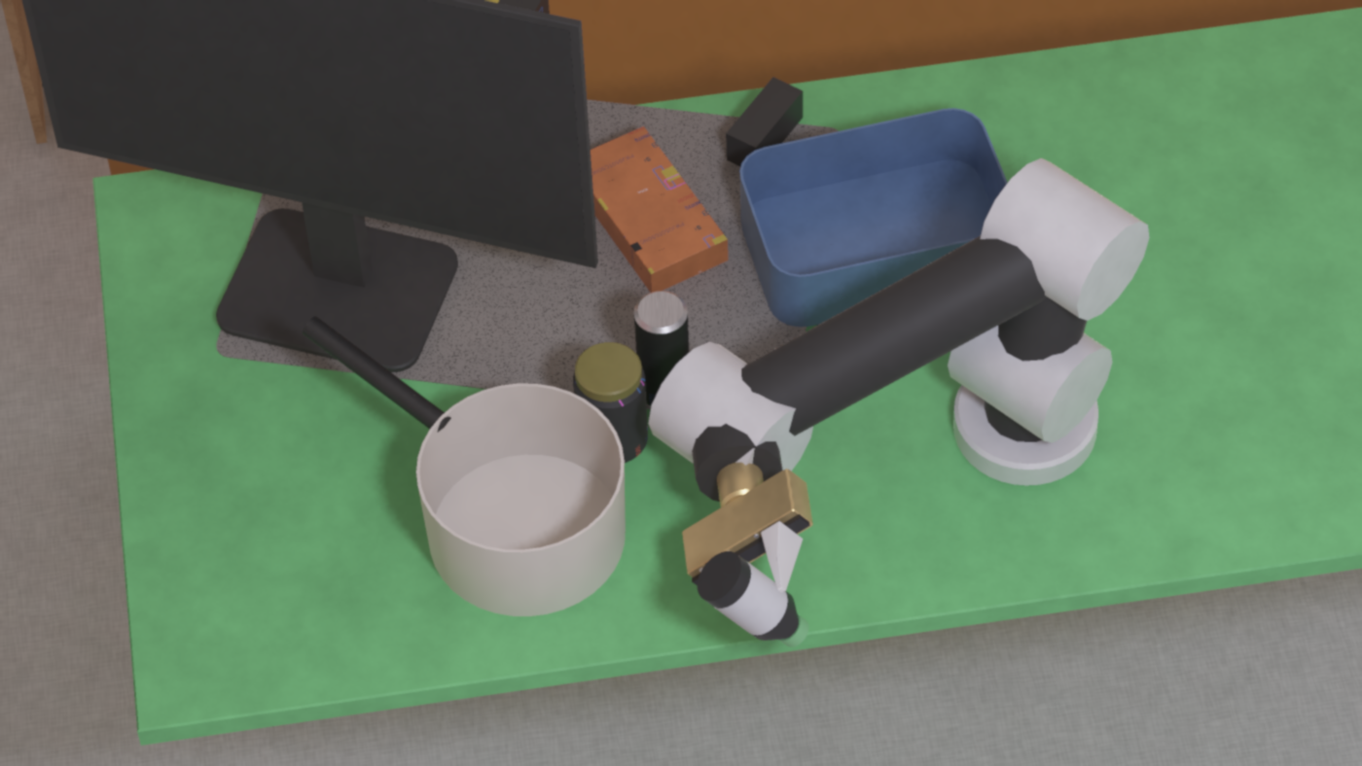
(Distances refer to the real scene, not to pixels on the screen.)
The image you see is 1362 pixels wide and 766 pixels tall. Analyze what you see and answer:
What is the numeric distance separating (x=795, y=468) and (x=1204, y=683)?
36.91 inches

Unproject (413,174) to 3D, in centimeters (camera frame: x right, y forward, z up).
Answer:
(-26.2, 372.9, 20.5)

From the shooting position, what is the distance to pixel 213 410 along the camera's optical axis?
3850 millimetres

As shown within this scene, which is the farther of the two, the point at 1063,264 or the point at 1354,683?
the point at 1354,683

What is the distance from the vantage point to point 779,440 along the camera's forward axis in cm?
364.7

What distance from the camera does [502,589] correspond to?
3654 mm

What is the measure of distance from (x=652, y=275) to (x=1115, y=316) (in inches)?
18.75

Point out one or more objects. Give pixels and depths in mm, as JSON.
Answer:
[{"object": "pot", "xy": [511, 488], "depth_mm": 3777}, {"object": "box", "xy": [653, 212], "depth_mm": 3940}]

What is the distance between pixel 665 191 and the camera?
12.980ft

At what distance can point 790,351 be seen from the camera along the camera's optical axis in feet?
11.946

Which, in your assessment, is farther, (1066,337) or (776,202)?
(776,202)

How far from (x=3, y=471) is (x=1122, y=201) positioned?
1553 mm

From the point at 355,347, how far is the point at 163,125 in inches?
11.95

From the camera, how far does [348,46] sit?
141.72 inches

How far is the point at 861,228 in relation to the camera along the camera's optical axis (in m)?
3.963

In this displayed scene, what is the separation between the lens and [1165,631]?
4.571m

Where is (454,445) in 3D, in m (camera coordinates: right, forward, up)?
(-0.223, 3.740, -0.062)

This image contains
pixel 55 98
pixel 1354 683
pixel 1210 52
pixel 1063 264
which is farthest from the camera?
pixel 1354 683
